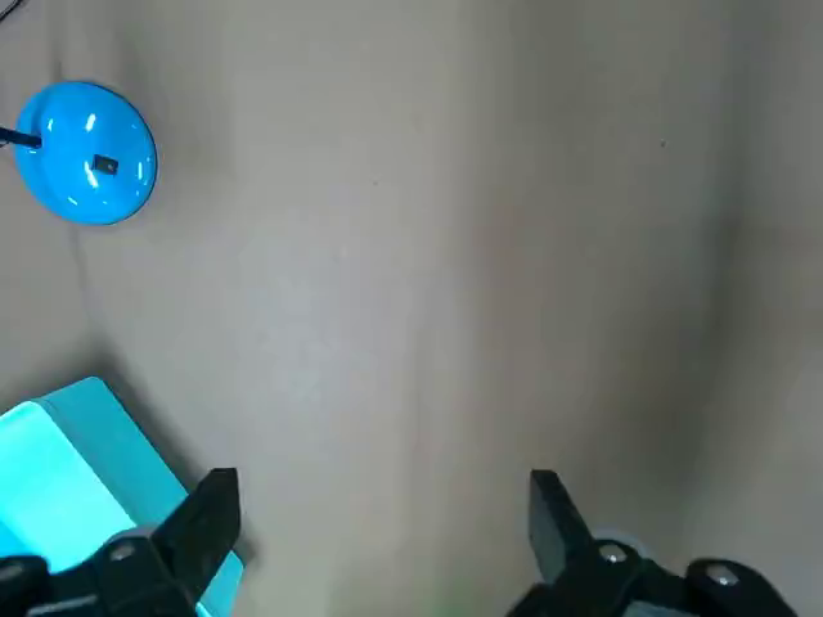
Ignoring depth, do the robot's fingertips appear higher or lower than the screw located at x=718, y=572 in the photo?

Higher.

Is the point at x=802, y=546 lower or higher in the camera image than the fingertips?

Lower.

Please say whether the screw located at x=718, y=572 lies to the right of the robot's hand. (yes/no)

Yes.

